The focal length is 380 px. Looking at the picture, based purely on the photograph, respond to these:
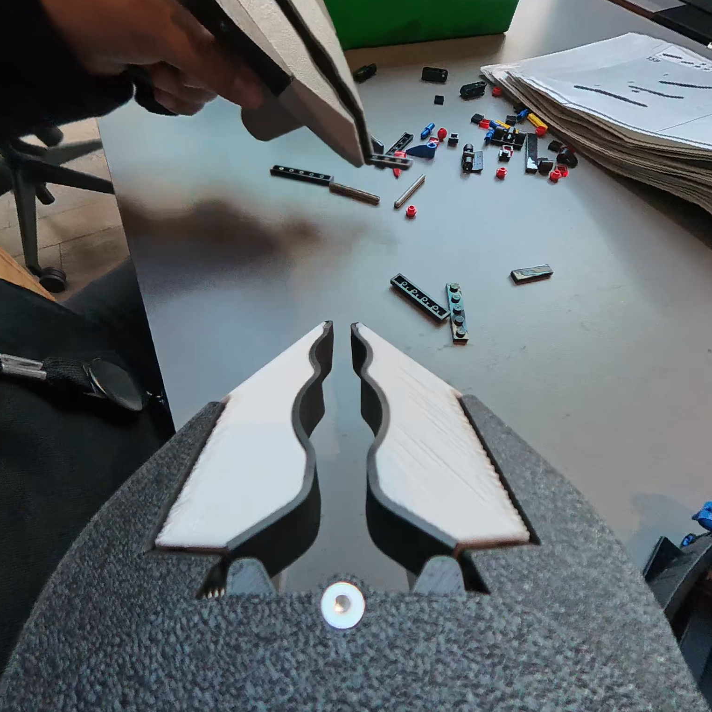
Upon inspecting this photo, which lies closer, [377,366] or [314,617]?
[314,617]

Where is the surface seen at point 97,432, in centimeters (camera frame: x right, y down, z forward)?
(-13.1, 3.9, 18.5)

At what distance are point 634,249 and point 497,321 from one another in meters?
0.113

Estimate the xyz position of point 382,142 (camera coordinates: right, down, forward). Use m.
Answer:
(0.021, -0.171, 0.307)

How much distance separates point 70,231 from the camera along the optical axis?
1239mm

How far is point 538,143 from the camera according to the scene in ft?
1.009

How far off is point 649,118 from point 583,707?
1.182ft

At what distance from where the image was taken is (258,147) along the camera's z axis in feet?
0.992

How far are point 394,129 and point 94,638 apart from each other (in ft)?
1.168

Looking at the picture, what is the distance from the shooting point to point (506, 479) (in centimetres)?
7.5

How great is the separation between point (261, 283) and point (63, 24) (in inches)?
6.54

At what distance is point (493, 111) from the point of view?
33.2 cm

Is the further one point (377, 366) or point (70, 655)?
point (377, 366)

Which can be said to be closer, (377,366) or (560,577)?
(560,577)

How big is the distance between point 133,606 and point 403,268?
0.213m

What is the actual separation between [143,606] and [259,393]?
51 mm

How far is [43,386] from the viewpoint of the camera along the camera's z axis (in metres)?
0.174

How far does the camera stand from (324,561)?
0.496 feet

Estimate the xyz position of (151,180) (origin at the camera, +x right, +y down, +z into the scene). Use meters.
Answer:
(-0.153, -0.130, 0.278)

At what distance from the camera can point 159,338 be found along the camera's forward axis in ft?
0.676

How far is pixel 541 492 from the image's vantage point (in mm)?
73
